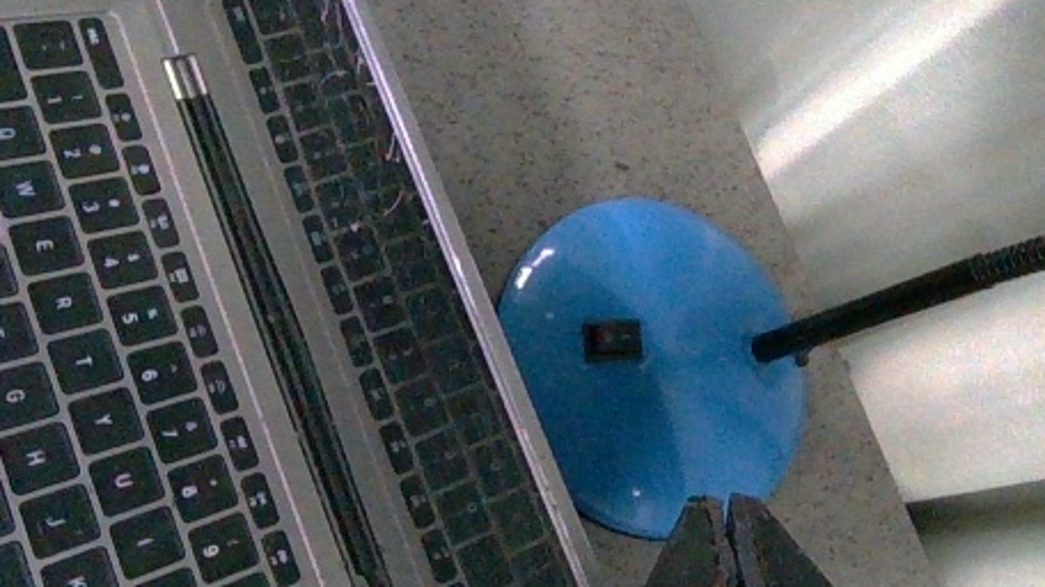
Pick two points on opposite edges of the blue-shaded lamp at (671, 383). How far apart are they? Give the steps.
True size: about 12.5 cm
Edges: (599, 205), (717, 496)
Apparent size = sqrt((717 - 599)^2 + (496 - 205)^2) = 314 px
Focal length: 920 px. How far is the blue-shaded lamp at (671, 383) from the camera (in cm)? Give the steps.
Depth = focal length * true size / apparent size = 920 * 12.5 / 314 = 36.6 cm
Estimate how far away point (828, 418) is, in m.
0.413
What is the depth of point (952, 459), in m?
0.395
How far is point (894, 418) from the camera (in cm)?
41.4
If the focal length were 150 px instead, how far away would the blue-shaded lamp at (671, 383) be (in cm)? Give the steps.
Depth = focal length * true size / apparent size = 150 * 12.5 / 314 = 6.0 cm
